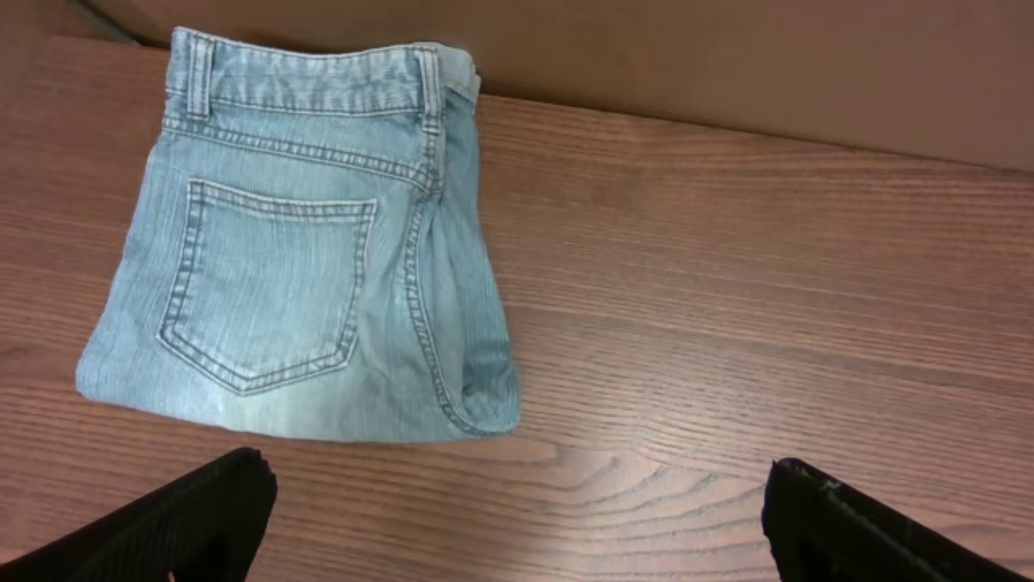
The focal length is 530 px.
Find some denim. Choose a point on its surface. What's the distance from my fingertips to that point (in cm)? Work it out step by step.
Where the fingertips would meet: pixel (513, 478), depth: about 9.5 cm
Denim: pixel (302, 324), depth: about 33.3 cm
Ahead = object depth - fingertip depth = 33.3 - 9.5 = 23.8 cm
Right of the fingertips: about -13.6 cm
Down from the fingertips: about -1.4 cm
Total distance = sqrt(ahead^2 + right^2 + down^2) = sqrt(23.8^2 + (-13.6)^2 + (-1.4)^2) = 27.4 cm
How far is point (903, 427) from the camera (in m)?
0.339
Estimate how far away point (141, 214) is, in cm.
33.9
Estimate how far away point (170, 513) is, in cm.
6.9
